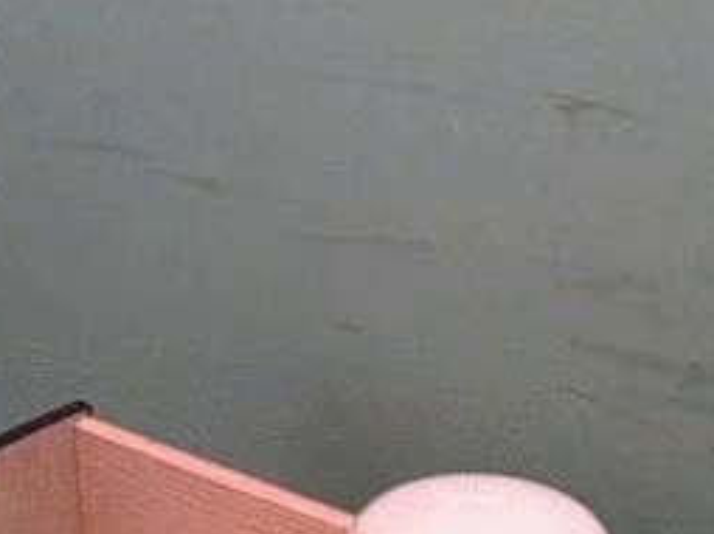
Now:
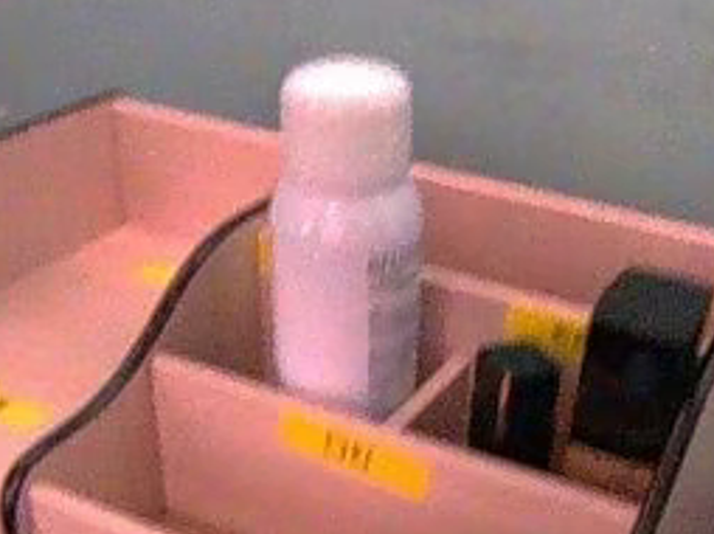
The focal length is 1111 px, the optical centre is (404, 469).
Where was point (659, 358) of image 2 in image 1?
out of view
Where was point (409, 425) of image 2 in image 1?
out of view
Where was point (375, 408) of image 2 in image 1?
out of view
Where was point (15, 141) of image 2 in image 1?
out of view
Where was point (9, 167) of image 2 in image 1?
out of view
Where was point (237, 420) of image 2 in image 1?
out of view
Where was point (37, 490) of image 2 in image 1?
out of view
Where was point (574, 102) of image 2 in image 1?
out of view
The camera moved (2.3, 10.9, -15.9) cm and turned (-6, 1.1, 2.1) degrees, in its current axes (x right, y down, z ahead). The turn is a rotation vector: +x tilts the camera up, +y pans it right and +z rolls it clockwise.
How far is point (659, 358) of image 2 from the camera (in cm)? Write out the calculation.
Match in image 1: out of view, so can't triangulate
Estimated depth ≈ 28.3 cm
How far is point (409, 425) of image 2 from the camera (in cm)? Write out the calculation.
Match in image 1: out of view, so can't triangulate
Estimated depth ≈ 33.2 cm
